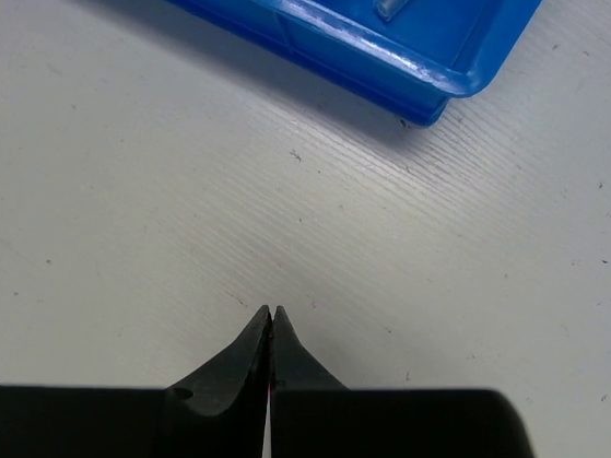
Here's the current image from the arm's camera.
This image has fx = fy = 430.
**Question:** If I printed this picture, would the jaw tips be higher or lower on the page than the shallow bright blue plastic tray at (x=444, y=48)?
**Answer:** Lower

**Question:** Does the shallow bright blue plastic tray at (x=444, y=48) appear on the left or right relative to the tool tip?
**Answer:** Right

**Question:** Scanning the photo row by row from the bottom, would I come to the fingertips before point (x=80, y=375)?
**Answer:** No

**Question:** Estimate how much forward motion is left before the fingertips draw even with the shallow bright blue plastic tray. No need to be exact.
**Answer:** 6 inches

